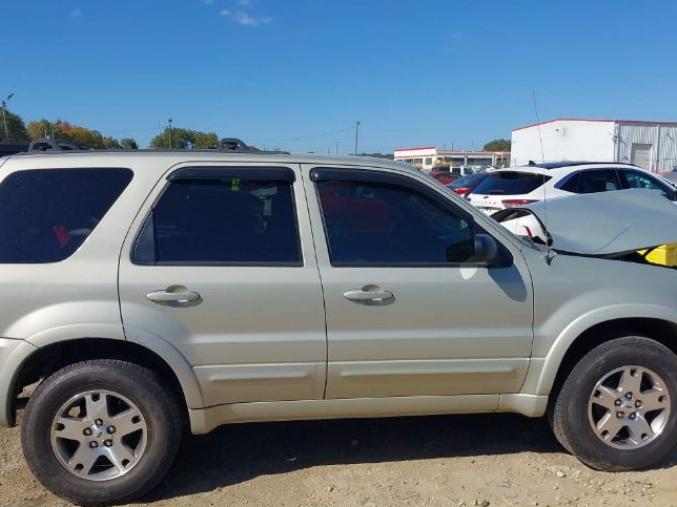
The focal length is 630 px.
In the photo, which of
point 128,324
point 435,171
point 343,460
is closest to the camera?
point 128,324

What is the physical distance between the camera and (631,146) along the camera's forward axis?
120 feet

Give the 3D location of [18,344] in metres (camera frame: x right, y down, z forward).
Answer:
(-1.63, 0.47, 3.19)

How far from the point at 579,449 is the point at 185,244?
99.7 inches

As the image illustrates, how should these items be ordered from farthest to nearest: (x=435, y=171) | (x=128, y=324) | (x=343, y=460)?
(x=435, y=171) > (x=343, y=460) > (x=128, y=324)

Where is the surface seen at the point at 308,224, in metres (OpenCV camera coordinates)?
(-0.17, -0.16, 3.48)

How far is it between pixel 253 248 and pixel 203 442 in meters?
1.56

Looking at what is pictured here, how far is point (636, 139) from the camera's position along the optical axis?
36.6 m

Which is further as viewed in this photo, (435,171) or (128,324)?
(435,171)

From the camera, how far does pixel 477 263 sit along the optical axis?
3.55 metres

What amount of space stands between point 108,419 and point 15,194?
131 centimetres

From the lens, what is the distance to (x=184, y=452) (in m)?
4.01

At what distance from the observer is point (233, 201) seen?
347 centimetres

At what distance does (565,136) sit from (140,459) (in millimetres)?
36311

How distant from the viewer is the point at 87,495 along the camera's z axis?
3313 mm

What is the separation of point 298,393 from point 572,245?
202 cm

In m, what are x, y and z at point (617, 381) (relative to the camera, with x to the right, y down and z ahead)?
(1.62, 0.74, 3.72)

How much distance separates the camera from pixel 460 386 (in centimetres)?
363

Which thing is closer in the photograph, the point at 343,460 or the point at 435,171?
the point at 343,460

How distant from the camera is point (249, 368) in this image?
133 inches

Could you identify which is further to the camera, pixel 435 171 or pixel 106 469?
pixel 435 171

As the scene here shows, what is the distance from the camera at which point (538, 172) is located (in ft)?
34.5

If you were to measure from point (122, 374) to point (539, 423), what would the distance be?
9.43 ft
